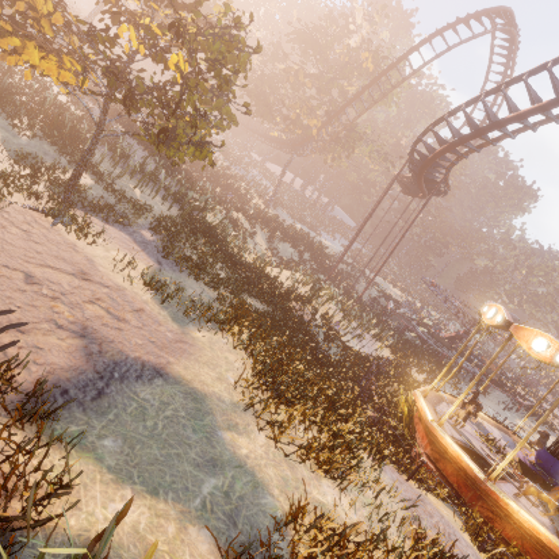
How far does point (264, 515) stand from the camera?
228 inches

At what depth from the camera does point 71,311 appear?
715 centimetres

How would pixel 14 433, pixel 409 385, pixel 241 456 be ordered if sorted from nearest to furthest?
pixel 14 433 < pixel 241 456 < pixel 409 385

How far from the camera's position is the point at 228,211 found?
27.7 m

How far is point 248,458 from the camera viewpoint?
21.7 ft

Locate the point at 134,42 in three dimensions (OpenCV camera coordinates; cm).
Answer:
(-261, -424, 736)

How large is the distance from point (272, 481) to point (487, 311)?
9884 millimetres

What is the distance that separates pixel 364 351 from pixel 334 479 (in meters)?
13.2

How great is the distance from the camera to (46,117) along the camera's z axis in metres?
15.4

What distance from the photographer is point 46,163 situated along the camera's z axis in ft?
40.7

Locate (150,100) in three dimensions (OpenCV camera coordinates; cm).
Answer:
(-255, -351, 816)

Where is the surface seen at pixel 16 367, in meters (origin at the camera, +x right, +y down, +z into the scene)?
(-3.39, 1.12, 5.34)

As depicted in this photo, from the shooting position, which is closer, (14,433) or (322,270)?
(14,433)

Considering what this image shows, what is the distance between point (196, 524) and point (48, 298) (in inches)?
173

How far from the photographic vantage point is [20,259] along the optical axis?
25.1 feet

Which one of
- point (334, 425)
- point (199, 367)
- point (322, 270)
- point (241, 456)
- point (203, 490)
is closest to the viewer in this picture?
point (203, 490)

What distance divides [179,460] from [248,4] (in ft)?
261

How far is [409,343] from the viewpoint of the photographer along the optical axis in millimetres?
29928

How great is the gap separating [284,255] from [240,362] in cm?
2339

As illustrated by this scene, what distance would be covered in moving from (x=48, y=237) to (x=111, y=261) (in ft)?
4.88

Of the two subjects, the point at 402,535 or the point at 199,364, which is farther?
the point at 199,364

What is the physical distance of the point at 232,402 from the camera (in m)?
7.70

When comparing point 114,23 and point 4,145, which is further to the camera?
point 4,145
